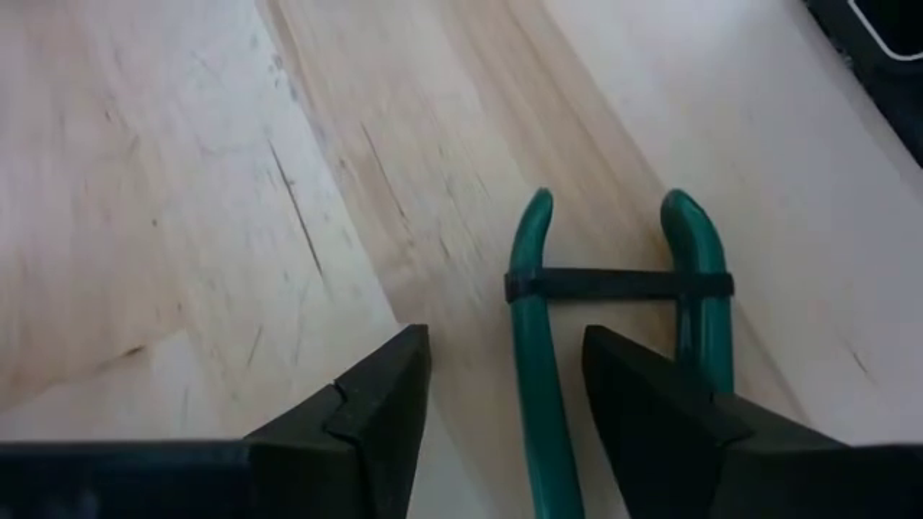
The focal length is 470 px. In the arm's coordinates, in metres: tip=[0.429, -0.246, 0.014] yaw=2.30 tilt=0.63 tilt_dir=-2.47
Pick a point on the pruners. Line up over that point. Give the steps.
Pruners: pixel (535, 346)
Spot straight below the gripper: (508, 344)
Offset right in the image ≈ 0.004 m
Offset up in the image ≈ -0.002 m
Image right, in the arm's axes = (cos(yaw), sin(yaw)) = (cos(2.30), sin(2.30)) = (-0.666, 0.746)
Image up, in the arm's axes = (-sin(yaw), cos(yaw)) = (-0.746, -0.666)
Move = offset right · image right + offset up · image up = 0.004 · (-0.666, 0.746) + (-0.002) · (-0.746, -0.666) = (-0.001, 0.004) m
Target = tip + move = (0.429, -0.246) + (-0.001, 0.004) = (0.428, -0.242) m
Distance to move = √((-0.001)² + 0.004²) = 0.004 m
Lined up already (within 0.02 m)? 0.004 < 0.02, so yes
